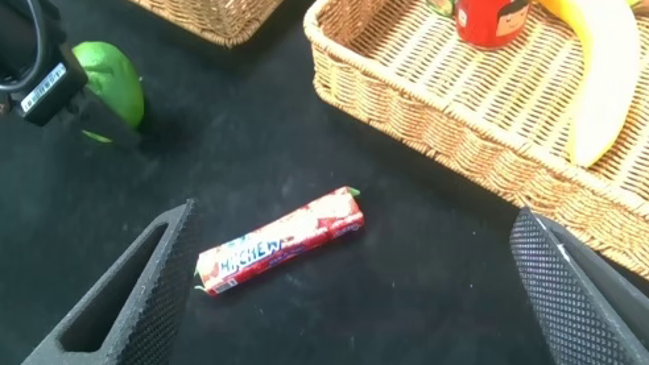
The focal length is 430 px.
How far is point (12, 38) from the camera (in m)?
0.270
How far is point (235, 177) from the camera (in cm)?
35.7
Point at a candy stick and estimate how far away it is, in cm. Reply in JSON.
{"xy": [281, 240], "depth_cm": 31.1}
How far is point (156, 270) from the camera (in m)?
0.098
